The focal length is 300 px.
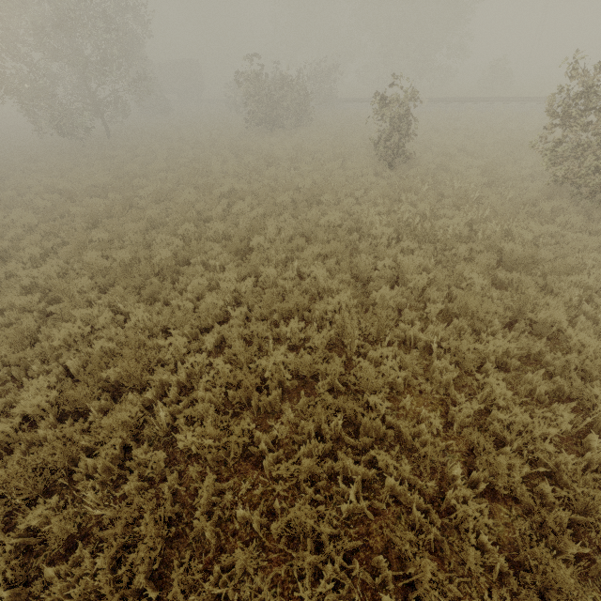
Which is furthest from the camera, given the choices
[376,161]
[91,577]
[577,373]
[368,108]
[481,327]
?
[368,108]

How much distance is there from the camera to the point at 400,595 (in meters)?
3.16

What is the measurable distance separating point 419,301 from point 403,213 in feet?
11.1

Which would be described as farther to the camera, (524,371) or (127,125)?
(127,125)

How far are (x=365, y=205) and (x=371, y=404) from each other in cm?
735

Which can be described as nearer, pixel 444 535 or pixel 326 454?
pixel 444 535

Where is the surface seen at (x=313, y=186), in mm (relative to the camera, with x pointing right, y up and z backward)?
(470, 4230, -11141)

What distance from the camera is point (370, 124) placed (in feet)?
73.9

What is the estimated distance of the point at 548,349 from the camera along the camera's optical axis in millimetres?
5117

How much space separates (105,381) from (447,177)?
1250 cm

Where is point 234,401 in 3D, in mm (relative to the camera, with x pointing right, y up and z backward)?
(-1018, -1552, -4621)

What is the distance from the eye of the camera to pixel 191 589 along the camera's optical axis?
3.33 m

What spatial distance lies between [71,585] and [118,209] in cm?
1143

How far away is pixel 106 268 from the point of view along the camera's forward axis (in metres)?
8.72

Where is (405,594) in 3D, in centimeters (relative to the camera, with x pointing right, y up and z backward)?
(110, -310, -316)

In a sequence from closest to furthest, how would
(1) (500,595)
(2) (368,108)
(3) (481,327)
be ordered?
1. (1) (500,595)
2. (3) (481,327)
3. (2) (368,108)

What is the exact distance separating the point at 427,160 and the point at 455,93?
2334 centimetres

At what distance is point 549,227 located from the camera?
8031 millimetres

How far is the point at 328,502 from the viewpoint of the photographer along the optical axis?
3.87 metres

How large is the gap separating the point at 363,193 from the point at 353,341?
8.34m

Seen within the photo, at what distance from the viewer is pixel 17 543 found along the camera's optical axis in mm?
3668

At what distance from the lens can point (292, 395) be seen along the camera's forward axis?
5.14 meters

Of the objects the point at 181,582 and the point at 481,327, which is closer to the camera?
the point at 181,582
